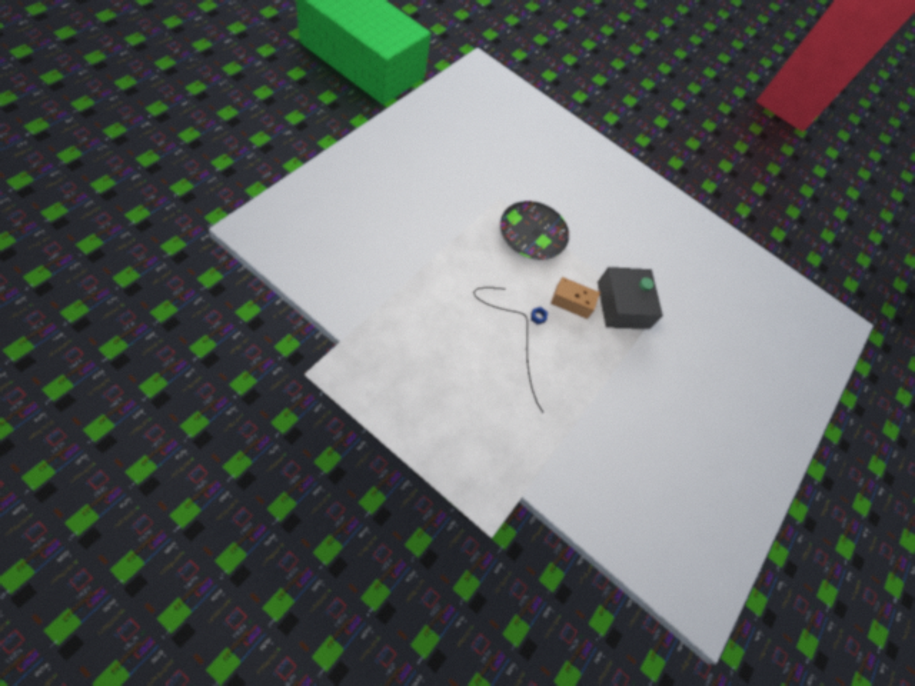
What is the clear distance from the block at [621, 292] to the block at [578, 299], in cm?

1.7

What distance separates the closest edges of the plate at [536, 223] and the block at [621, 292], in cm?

9.6

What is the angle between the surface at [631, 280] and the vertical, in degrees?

90

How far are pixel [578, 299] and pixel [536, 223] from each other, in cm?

22.5

